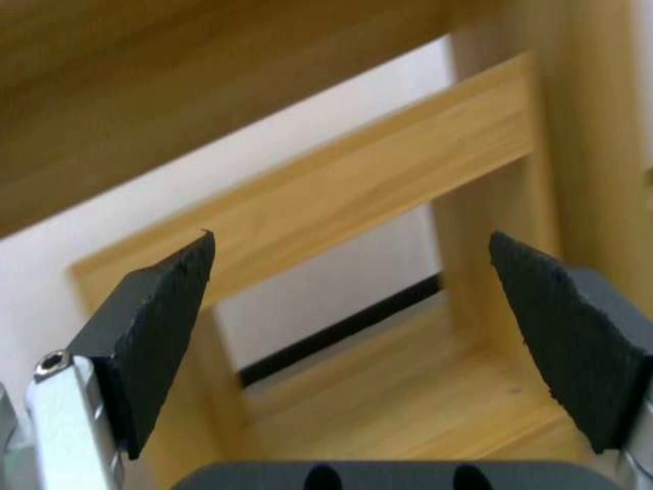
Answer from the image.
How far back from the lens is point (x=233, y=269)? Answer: Estimated at 374 millimeters.
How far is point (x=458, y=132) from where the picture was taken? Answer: Approximately 386 millimeters.
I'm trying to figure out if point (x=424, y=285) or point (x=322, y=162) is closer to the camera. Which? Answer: The closer one is point (x=322, y=162).
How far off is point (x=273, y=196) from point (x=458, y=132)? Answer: It's about 224 millimeters.
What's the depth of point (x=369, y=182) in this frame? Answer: Depth: 381 millimeters.
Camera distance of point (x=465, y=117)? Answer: Around 385 millimeters.
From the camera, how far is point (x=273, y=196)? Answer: It's about 369 millimeters away.
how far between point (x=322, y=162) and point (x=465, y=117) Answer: Roughly 174 millimeters.
